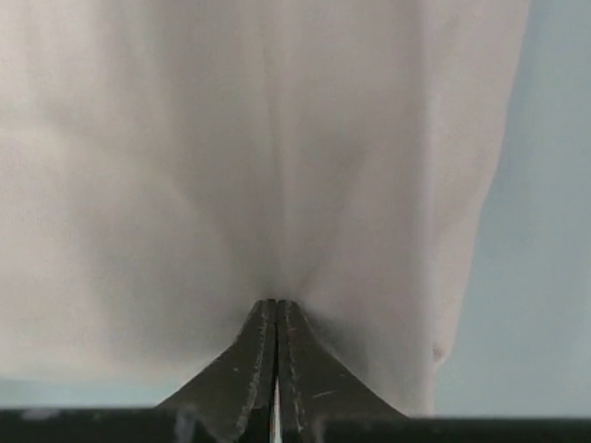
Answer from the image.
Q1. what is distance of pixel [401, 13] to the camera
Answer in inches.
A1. Approximately 4.9 in.

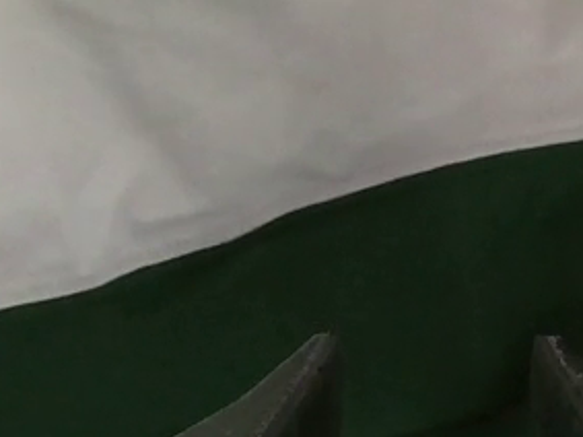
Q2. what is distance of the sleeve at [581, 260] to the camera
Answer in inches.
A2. Approximately 8.1 in.

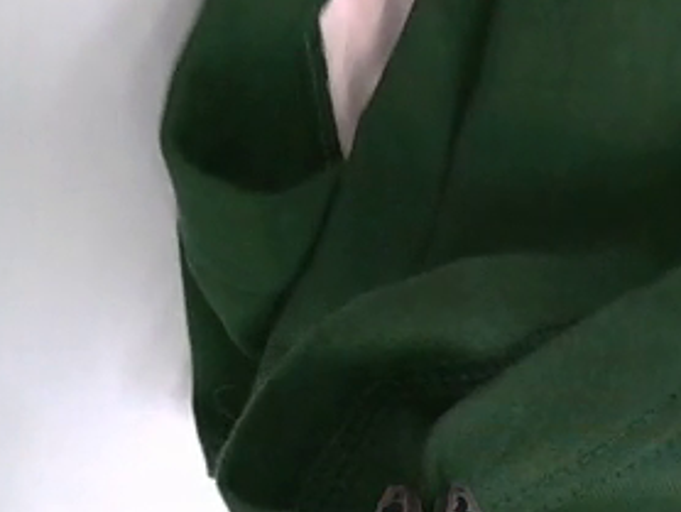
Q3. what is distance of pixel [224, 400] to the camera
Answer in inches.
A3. Approximately 8.9 in.

